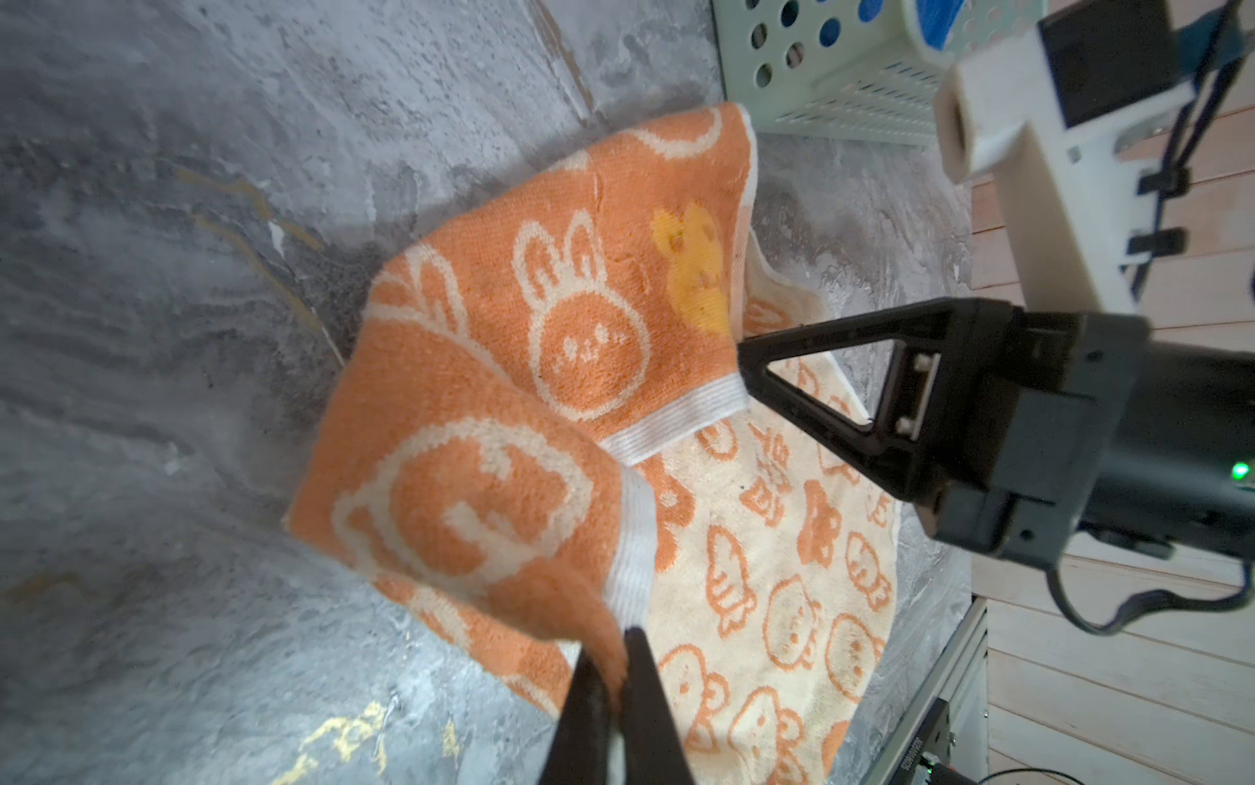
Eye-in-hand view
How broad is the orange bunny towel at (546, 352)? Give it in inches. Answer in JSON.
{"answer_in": 4.7}
